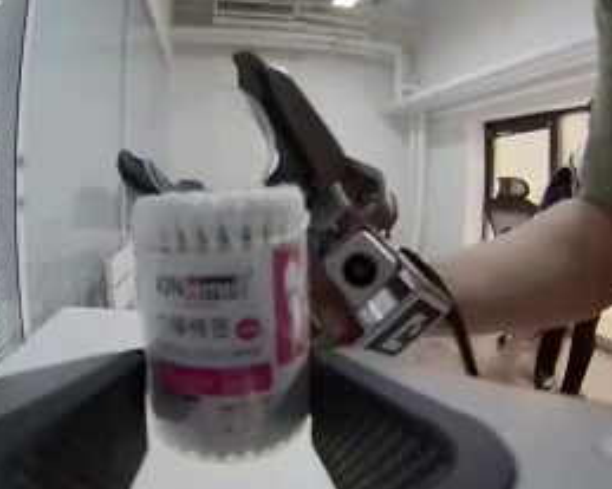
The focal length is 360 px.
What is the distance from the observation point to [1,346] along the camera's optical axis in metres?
0.572

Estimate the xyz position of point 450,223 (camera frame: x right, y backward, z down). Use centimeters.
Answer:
(159.6, -396.9, -20.5)

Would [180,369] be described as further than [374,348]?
No

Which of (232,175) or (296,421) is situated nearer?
(296,421)

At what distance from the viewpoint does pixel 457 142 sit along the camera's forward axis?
12.335 feet

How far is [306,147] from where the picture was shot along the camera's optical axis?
0.542 ft

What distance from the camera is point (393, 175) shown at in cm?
443.8

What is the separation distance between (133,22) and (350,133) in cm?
301.9

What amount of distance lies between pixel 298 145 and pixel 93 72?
1.305 m

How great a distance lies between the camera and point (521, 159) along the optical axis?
10.947 feet

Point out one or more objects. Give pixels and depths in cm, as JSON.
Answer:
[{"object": "container", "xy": [225, 320], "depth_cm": 8.0}]

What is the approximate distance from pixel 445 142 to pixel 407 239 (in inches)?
48.89

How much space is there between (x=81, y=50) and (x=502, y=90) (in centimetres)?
334.4

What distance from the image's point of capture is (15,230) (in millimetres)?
609

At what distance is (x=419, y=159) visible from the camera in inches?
164.08

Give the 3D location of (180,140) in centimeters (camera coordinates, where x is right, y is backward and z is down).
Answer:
(-137.1, -365.0, -115.1)

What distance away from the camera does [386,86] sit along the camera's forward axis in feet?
13.901

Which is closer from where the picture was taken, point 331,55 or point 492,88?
point 492,88
